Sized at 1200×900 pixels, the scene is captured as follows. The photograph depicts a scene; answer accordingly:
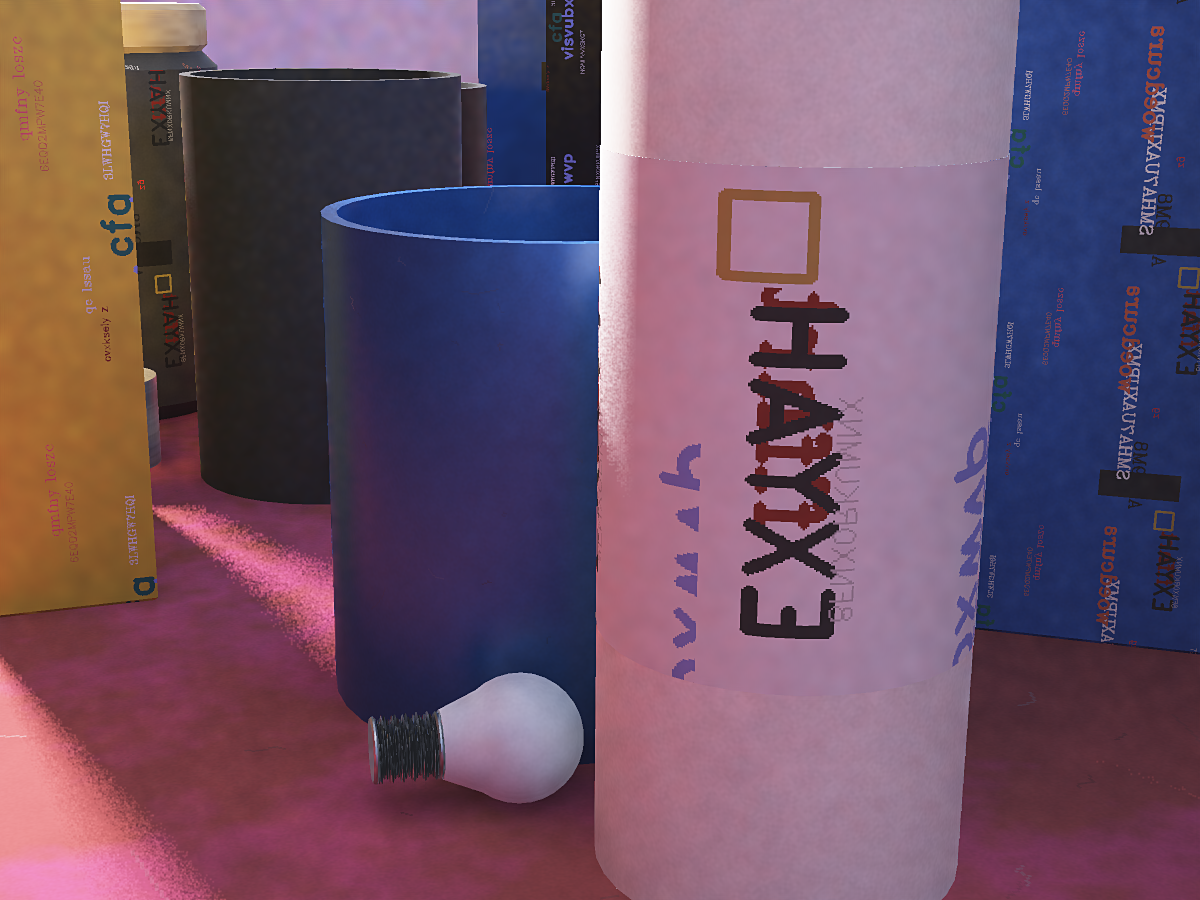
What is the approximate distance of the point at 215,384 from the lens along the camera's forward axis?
0.467 metres

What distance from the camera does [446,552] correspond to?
0.301 m

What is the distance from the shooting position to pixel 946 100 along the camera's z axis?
0.223 m

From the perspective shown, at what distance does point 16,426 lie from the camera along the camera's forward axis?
36.8 cm

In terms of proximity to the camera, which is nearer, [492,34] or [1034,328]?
[1034,328]

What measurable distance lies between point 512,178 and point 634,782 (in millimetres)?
460

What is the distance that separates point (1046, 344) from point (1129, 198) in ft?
0.113

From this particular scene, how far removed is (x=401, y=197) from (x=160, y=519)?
0.142 m

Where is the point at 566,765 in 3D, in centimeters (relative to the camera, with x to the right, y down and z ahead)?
(-0.6, 5.4, 28.6)

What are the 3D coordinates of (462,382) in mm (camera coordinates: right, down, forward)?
(-24, -12, 292)

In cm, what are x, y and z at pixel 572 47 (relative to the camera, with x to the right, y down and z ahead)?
(-0.9, -13.6, 56.6)

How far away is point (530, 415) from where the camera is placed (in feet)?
0.954

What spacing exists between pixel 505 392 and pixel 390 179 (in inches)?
6.83

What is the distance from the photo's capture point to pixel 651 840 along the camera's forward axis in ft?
0.840

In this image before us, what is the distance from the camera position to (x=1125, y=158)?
342 millimetres

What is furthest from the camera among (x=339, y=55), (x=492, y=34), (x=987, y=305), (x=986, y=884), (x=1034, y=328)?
(x=339, y=55)

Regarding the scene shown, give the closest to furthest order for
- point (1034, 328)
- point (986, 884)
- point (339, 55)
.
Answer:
point (986, 884) < point (1034, 328) < point (339, 55)

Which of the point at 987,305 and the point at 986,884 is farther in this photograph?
the point at 986,884

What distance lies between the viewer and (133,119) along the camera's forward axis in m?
0.521

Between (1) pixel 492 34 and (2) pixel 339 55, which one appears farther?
(2) pixel 339 55

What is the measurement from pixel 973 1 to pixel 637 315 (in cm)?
6.2

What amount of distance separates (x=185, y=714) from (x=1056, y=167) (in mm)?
208

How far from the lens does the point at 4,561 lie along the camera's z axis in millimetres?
374
